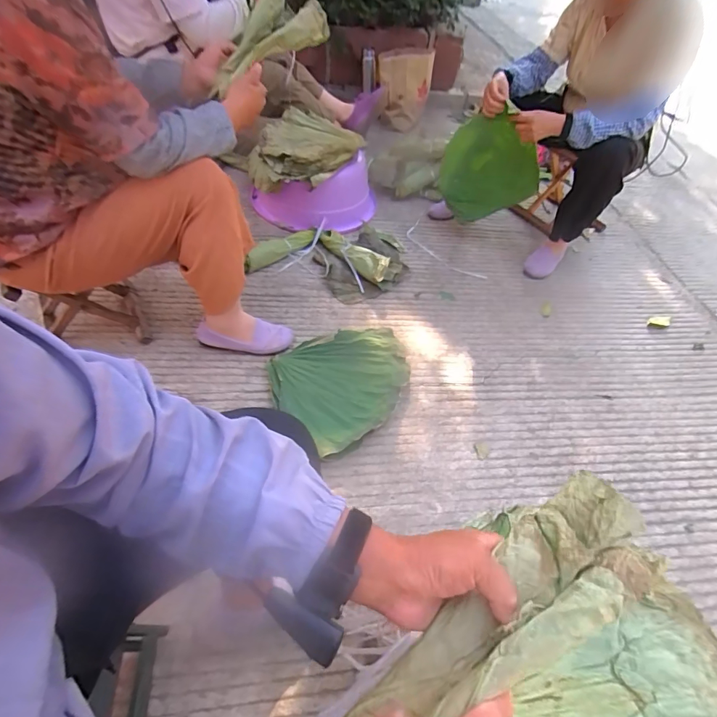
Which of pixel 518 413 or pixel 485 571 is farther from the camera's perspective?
pixel 518 413

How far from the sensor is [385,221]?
154.7 cm

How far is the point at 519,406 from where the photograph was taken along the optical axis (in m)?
1.101

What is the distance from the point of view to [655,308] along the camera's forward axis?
1.403m

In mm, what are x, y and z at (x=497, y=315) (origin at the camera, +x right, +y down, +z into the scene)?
(428, -133, 1324)

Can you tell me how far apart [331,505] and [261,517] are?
0.190ft

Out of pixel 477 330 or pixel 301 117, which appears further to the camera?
pixel 301 117

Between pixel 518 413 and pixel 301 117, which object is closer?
pixel 518 413

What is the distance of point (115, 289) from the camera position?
3.796 ft

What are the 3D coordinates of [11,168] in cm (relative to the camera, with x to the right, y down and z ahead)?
(-56.9, -31.2, 70.7)

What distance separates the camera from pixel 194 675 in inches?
27.37

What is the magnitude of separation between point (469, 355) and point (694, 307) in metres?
0.862

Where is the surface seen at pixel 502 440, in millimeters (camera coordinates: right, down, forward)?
(346, 198, 1035)

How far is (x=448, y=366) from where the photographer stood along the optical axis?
116.9cm

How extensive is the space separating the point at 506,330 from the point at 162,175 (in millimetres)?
974

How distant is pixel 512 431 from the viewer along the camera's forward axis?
1.052 m

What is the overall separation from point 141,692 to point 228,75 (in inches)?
46.81

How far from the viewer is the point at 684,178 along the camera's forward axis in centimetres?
203.3

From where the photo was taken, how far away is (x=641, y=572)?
334mm

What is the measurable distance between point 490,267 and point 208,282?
37.33 inches

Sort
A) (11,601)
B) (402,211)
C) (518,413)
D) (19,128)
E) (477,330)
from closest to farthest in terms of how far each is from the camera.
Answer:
(11,601)
(19,128)
(518,413)
(477,330)
(402,211)

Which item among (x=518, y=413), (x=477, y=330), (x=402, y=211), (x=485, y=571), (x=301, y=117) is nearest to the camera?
(x=485, y=571)

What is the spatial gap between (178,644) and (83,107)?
868 mm
